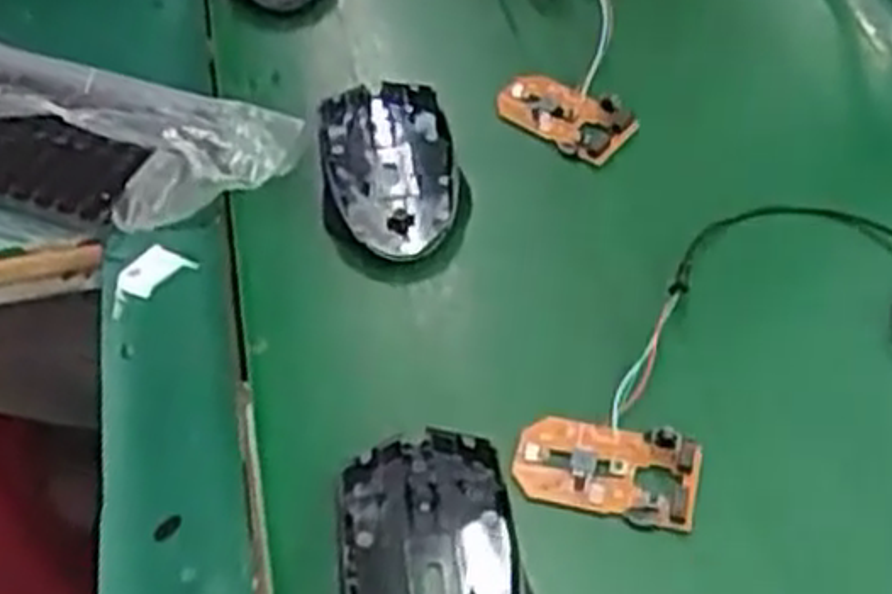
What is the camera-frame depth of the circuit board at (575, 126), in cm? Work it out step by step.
Edge pixels: (498, 91), (628, 140)
Real span parallel to the image plane ≈ 6.9 cm
Span in the image = √((628 - 498)² + (140 - 91)²) = 139 px
Focal length ≈ 1180 px
Distance from the camera = focal length × real span / span in the image = 1180 × 6.9 / 139 = 58.6 cm
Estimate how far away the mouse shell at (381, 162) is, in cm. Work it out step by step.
Edge pixels: (389, 81), (389, 263)
Real span parallel to the image plane ≈ 8.7 cm
Span in the image = 263 - 81 = 182 px
Distance from the camera = focal length × real span / span in the image = 1180 × 8.7 / 182 = 56.4 cm
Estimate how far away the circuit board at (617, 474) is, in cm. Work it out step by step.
Edge pixels: (512, 456), (699, 484)
Real span parallel to the image plane ≈ 7.1 cm
Span in the image = √((699 - 512)² + (484 - 456)²) = 189 px
Distance from the camera = focal length × real span / span in the image = 1180 × 7.1 / 189 = 44.3 cm
